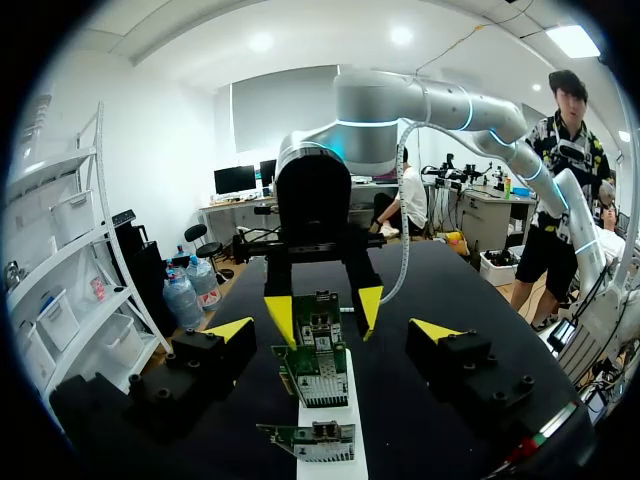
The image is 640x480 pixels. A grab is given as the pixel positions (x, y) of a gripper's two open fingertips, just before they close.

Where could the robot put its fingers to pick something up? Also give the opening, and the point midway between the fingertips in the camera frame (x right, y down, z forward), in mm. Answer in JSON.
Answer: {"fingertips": [[266, 341], [352, 348]], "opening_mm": 78, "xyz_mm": [-20, 87, 166]}

